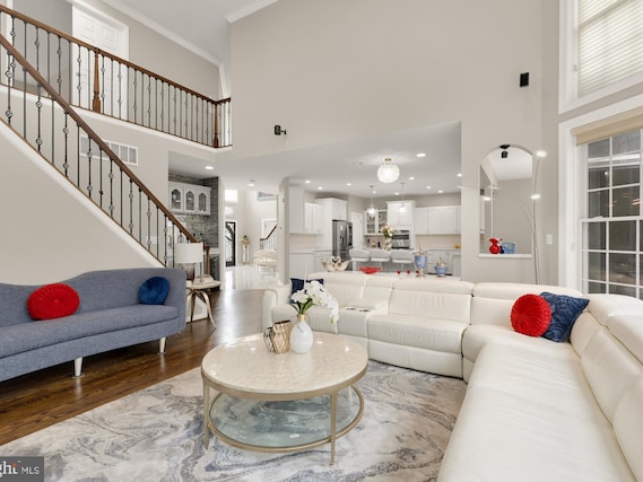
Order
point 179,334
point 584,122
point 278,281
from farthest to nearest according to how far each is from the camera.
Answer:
point 278,281
point 179,334
point 584,122

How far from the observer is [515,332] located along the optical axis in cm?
269

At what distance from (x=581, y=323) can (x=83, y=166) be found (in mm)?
6328

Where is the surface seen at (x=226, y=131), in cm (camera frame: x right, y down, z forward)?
(-219, -253, 784)

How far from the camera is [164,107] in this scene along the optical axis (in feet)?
24.6

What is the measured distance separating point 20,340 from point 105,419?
973 millimetres

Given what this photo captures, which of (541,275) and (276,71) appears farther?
(276,71)

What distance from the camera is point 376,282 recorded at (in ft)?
13.1

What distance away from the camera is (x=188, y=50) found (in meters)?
7.80

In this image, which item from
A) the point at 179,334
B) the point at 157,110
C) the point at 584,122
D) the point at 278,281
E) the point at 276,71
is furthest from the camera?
the point at 278,281

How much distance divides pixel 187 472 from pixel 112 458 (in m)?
0.47

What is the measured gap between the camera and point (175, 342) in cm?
401

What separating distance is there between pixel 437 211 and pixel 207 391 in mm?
9145

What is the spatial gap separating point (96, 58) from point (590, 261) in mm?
7219

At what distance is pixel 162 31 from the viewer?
718 cm

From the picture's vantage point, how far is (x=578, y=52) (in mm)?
3460

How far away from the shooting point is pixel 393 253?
28.7ft

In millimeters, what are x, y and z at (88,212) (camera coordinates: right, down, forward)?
(-2681, -326, 3947)

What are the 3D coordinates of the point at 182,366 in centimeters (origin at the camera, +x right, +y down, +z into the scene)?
(-134, 121, 328)

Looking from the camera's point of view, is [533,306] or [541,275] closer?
[533,306]

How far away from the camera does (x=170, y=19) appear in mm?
6851

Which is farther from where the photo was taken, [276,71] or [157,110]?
[157,110]

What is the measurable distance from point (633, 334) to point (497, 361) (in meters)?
0.68
